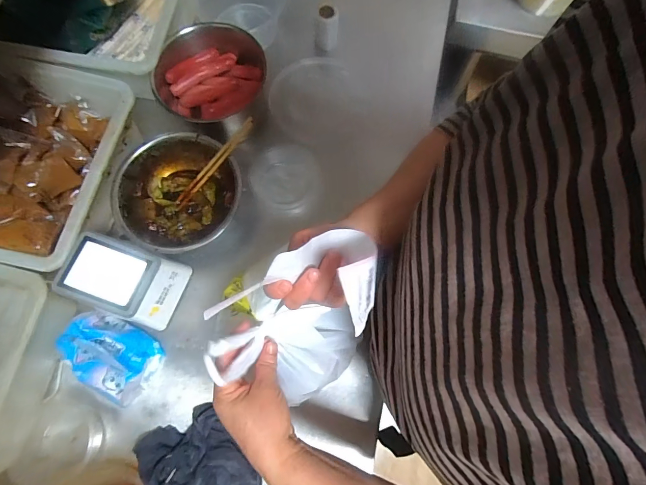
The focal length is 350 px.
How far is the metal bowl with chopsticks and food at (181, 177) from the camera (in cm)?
53.4
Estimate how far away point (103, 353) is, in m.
0.455
